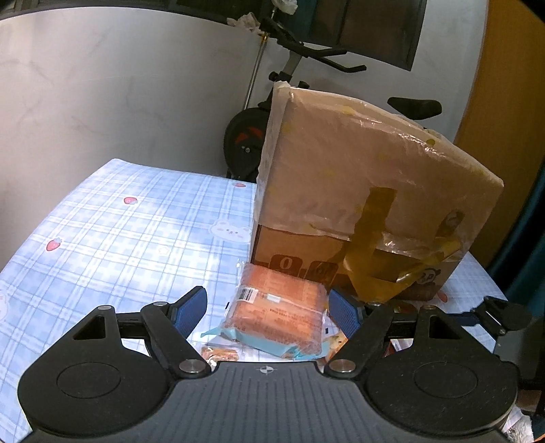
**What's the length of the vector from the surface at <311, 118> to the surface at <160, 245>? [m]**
0.249 meters.

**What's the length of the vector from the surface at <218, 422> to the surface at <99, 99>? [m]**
1.094 meters.

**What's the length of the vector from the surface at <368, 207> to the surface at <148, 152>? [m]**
1.138 meters.

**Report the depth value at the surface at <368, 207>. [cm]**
23.2 centimeters.

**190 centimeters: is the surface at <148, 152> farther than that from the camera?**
No.

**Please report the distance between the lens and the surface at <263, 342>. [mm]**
212 millimeters.

